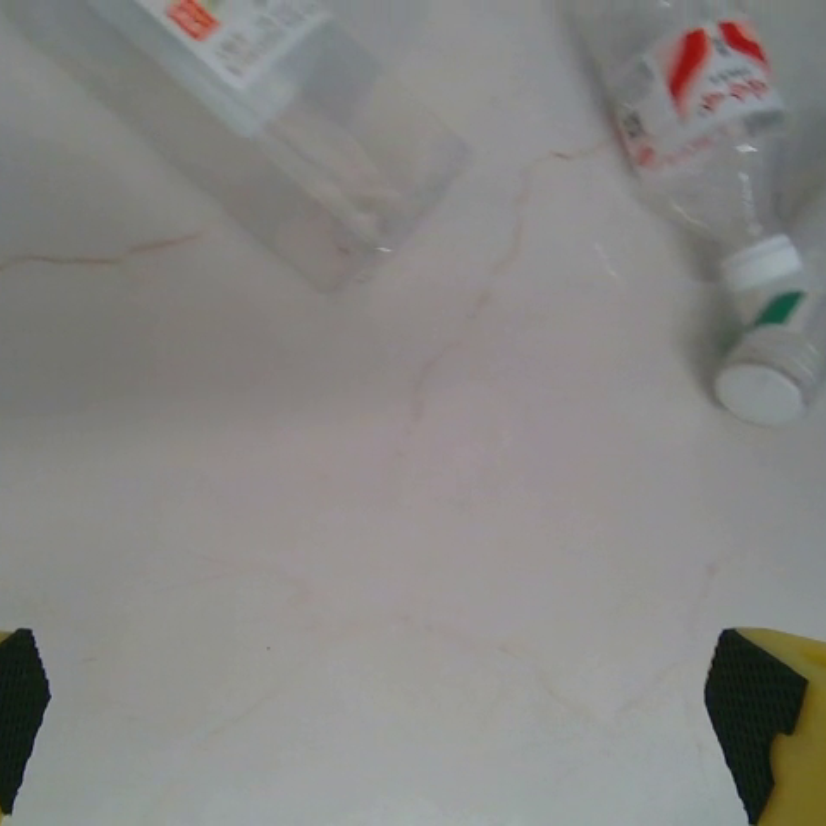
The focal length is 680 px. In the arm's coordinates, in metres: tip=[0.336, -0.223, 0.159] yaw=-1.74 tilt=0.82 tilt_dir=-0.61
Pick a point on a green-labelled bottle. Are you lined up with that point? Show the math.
Green-labelled bottle: pixel (823, 326)
Where the gripper would land if lowered vertically: (190, 630)
Gap right in the image ~ 0.270 m
Gap up in the image ~ 0.128 m
Image right, in the arm's axes = (cos(yaw), sin(yaw)) = (cos(-1.74), sin(-1.74)) = (-0.168, -0.986)
Image up, in the arm's axes = (-sin(yaw), cos(yaw)) = (0.986, -0.168)
Move = gap right * image right + gap up * image up = 0.270 * (-0.168, -0.986) + 0.128 * (0.986, -0.168) = (0.081, -0.288) m
Target = tip + move = (0.336, -0.223) + (0.081, -0.288) = (0.417, -0.511) m
Distance to move = sqrt(0.081**2 + (-0.288)**2) = 0.299 m
Lined up (within 0.02 m)? 0.299 >= 0.02, so no
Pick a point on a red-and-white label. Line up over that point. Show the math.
Red-and-white label: pixel (228, 30)
Where the gripper would land if lowered vertically: (190, 630)
Gap right in the image ~ -0.009 m, after correcting for the viewing angle (in raw pixels, the point is right of the landing spot)
Gap up in the image ~ 0.182 m
Image right, in the arm's axes = (cos(yaw), sin(yaw)) = (cos(-1.74), sin(-1.74)) = (-0.168, -0.986)
Image up, in the arm's axes = (-sin(yaw), cos(yaw)) = (0.986, -0.168)
Move = gap right * image right + gap up * image up = -0.009 * (-0.168, -0.986) + 0.182 * (0.986, -0.168) = (0.181, -0.022) m
Target = tip + move = (0.336, -0.223) + (0.181, -0.022) = (0.517, -0.245) m
Distance to move = sqrt(0.181**2 + (-0.022)**2) = 0.182 m
Already lined up (within 0.02 m)? 0.182 >= 0.02, so no
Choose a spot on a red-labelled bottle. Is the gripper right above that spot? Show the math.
Red-labelled bottle: pixel (696, 105)
Where the gripper would land if lowered vertically: (190, 630)
Gap right in the image ~ 0.200 m
Gap up in the image ~ 0.221 m
Image right, in the arm's axes = (cos(yaw), sin(yaw)) = (cos(-1.74), sin(-1.74)) = (-0.168, -0.986)
Image up, in the arm's axes = (-sin(yaw), cos(yaw)) = (0.986, -0.168)
Move = gap right * image right + gap up * image up = 0.200 * (-0.168, -0.986) + 0.221 * (0.986, -0.168) = (0.184, -0.234) m
Target = tip + move = (0.336, -0.223) + (0.184, -0.234) = (0.520, -0.457) m
Distance to move = sqrt(0.184**2 + (-0.234)**2) = 0.298 m
Lined up (within 0.02 m)? 0.298 >= 0.02, so no
